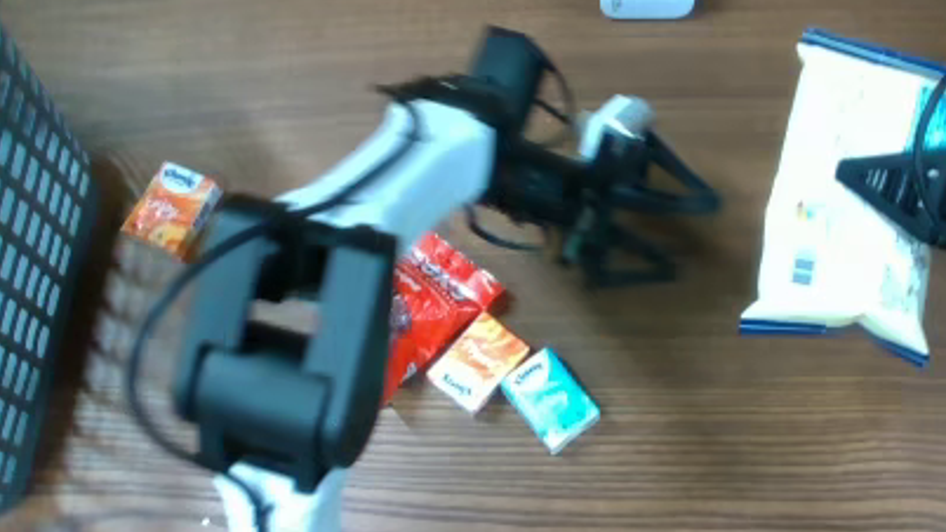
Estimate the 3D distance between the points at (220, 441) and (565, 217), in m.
0.325
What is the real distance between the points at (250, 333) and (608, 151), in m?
0.323
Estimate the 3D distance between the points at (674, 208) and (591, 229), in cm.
6.3
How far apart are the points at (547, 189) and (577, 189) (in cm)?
2.2
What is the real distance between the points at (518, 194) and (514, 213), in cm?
1.8
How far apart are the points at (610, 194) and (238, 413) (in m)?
0.326
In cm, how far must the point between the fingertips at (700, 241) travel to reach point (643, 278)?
5.8
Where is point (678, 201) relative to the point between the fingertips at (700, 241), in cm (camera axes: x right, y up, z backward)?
-2.0, 2.5, 5.7
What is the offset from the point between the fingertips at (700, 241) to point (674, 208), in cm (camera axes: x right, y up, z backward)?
-2.4, 2.0, 6.0
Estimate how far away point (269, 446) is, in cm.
54.4
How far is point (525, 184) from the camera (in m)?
0.783
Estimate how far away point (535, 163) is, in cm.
78.6
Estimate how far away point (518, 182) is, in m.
0.782
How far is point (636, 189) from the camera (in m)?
0.746
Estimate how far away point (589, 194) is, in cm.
75.7
